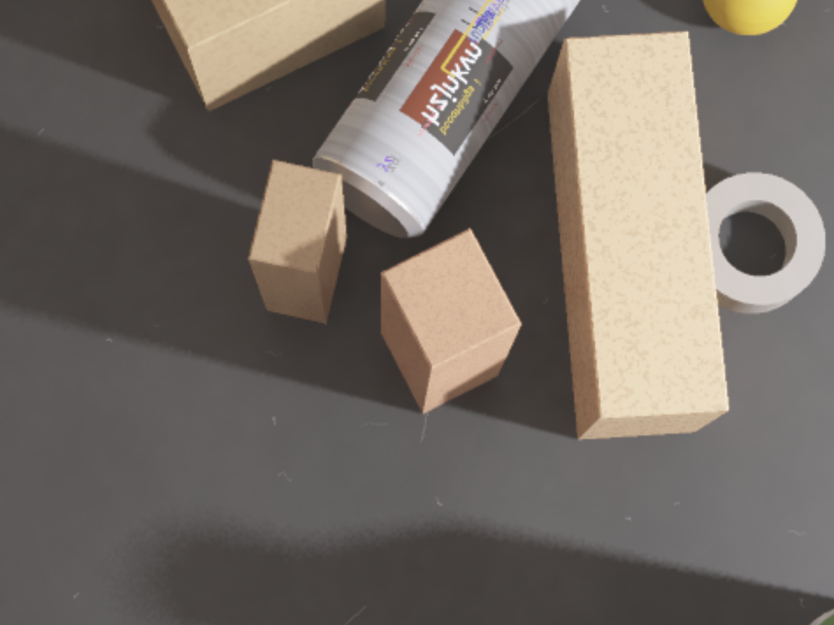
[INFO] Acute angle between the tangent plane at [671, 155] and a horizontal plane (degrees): 0
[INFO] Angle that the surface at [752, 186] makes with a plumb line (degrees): 90
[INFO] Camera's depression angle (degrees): 79
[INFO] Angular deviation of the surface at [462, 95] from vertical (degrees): 62
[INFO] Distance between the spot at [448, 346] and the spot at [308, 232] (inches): 2.7
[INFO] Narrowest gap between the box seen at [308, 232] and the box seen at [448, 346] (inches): 0.9
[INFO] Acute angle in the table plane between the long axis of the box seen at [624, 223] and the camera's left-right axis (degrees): 86
